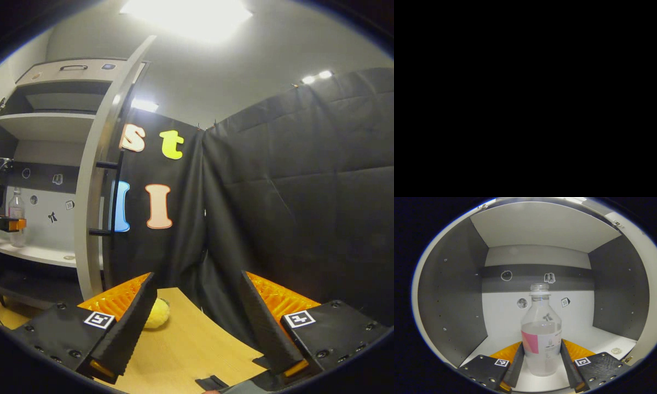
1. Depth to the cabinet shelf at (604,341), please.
Approximately 16.3 cm.
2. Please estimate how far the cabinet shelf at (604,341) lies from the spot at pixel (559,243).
Approximately 49.3 cm.
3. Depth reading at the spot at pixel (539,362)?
Approximately 9.3 cm.
